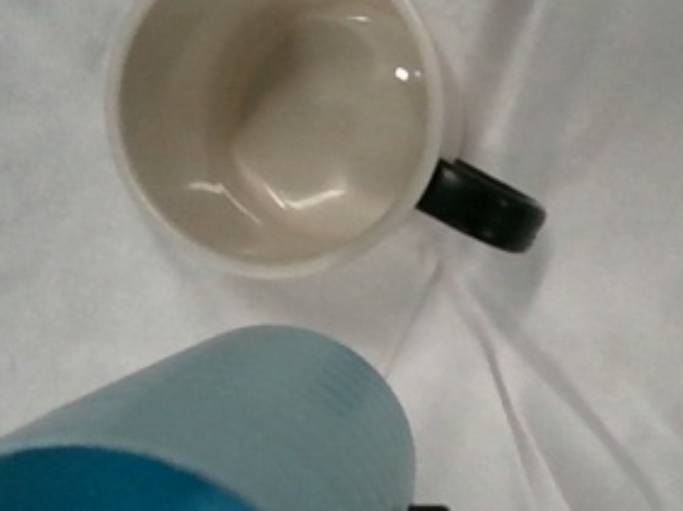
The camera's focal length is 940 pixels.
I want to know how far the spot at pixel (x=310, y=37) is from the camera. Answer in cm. about 33.0 cm
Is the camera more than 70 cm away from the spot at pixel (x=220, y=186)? no
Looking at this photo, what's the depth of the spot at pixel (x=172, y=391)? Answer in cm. about 14.8 cm
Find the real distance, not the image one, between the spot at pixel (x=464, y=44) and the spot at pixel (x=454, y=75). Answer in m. about 0.012 m
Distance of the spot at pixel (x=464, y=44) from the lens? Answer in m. about 0.325 m
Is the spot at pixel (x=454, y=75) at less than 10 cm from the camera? no
